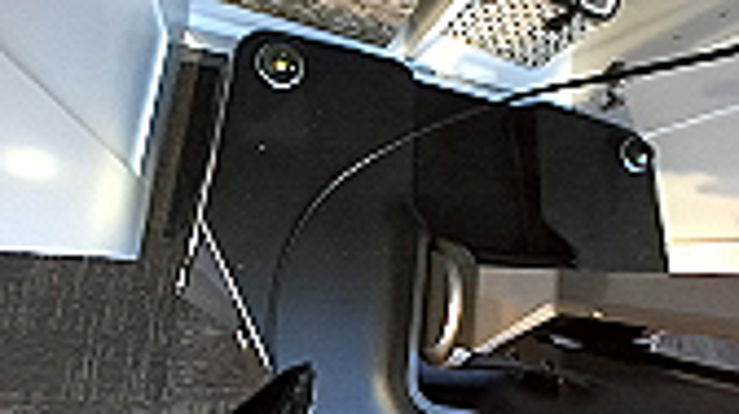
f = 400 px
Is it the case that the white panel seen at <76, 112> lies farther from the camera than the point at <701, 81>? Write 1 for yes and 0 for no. 0
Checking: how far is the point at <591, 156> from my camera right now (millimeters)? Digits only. 592
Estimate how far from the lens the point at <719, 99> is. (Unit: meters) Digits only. 0.598
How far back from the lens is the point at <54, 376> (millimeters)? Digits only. 619
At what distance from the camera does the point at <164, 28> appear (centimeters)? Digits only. 50.4
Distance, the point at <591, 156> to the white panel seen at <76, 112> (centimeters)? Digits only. 63.6
